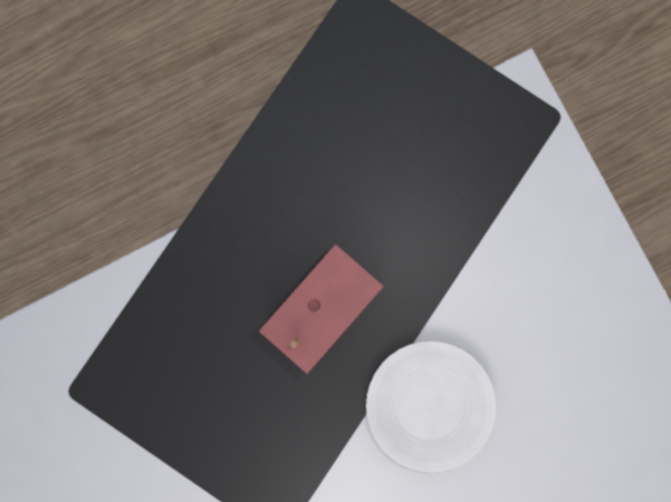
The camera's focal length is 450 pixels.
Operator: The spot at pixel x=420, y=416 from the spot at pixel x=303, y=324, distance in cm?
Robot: 17.4
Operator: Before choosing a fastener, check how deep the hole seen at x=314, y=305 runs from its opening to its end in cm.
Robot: 0.7
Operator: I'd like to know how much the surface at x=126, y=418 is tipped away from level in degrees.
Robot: 0
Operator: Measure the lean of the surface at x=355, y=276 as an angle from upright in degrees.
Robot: 90
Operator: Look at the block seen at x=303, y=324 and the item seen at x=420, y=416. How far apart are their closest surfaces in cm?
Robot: 5.7
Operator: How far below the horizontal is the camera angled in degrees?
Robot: 85
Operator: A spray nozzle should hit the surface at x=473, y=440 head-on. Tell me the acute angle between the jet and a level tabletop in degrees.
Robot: 74
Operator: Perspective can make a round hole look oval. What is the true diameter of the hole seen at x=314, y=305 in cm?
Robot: 1.3
